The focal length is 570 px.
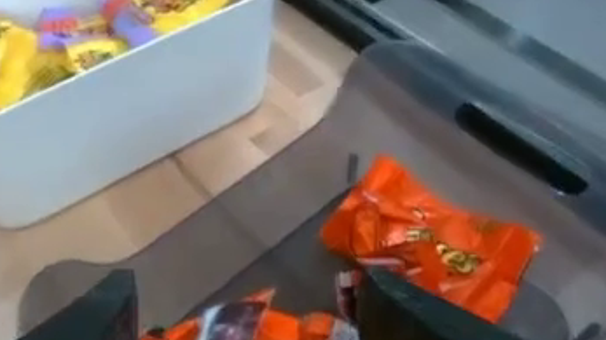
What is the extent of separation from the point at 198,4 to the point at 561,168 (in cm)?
19.7

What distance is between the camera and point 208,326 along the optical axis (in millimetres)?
185

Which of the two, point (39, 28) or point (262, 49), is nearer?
point (262, 49)

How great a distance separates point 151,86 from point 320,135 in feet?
0.276

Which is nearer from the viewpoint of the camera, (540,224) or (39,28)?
(540,224)

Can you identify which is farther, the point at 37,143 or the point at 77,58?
the point at 77,58

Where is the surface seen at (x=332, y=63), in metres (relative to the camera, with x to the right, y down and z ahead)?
(0.017, -0.066, 0.370)

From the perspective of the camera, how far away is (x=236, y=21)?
0.278 metres

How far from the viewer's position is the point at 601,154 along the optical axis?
225 mm

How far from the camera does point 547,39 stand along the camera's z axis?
5.605 feet

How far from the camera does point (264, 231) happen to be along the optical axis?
0.282m

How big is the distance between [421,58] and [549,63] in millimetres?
1531

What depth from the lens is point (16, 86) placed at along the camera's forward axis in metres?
0.313

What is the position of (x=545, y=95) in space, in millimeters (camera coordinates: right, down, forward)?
(605, -187, 1575)

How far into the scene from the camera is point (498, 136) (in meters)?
0.248

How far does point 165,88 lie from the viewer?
0.275 m

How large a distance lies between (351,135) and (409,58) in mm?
42
